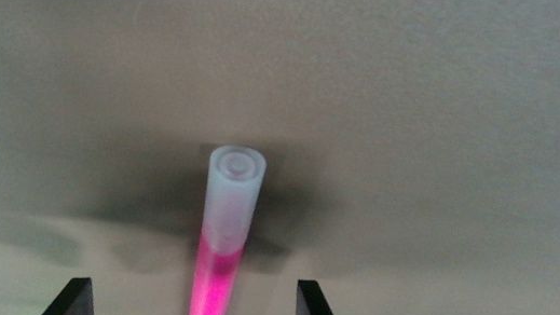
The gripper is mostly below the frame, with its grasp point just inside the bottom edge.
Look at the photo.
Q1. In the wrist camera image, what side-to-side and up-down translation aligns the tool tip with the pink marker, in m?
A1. right 0.015, then up 0.062

